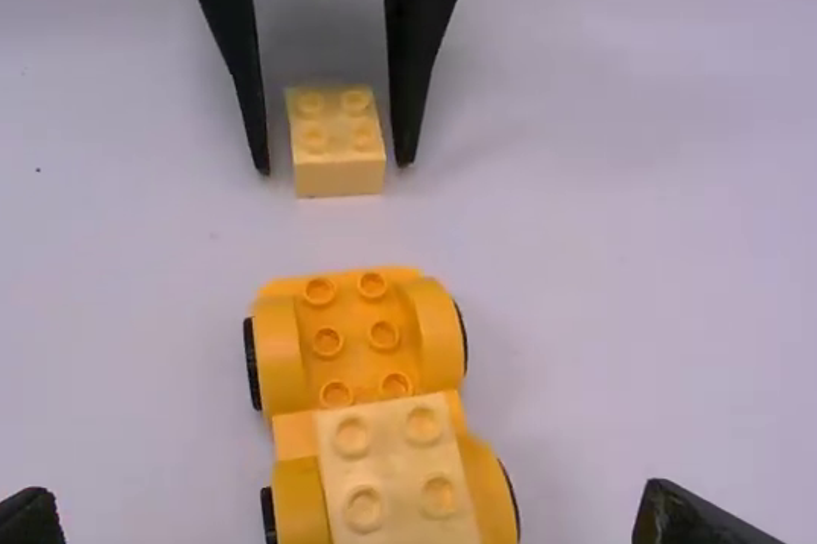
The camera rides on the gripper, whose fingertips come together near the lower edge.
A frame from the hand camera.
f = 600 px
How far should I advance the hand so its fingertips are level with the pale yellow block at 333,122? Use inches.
5.7
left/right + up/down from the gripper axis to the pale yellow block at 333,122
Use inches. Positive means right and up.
(-0.2, 1.5)
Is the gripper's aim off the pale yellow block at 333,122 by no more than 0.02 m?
no
